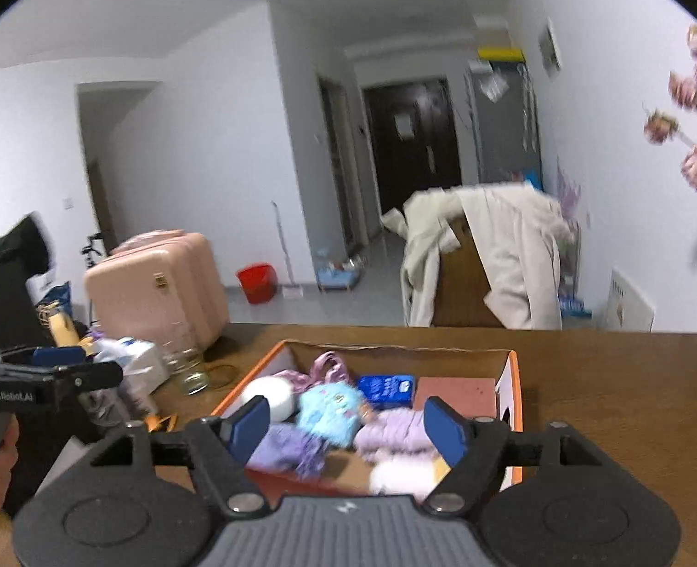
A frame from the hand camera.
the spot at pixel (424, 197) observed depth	108 cm
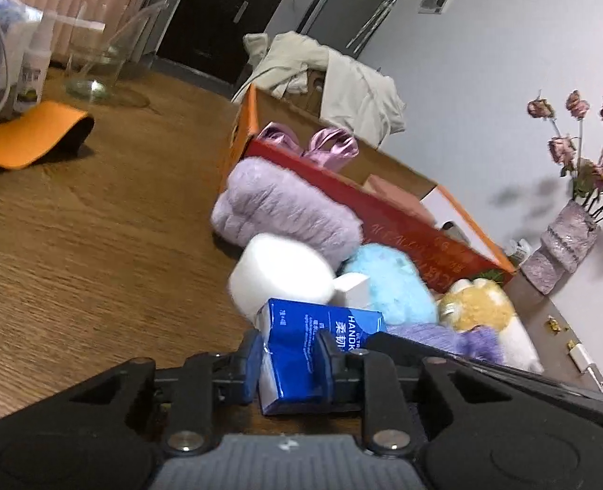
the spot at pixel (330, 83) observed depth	105 cm
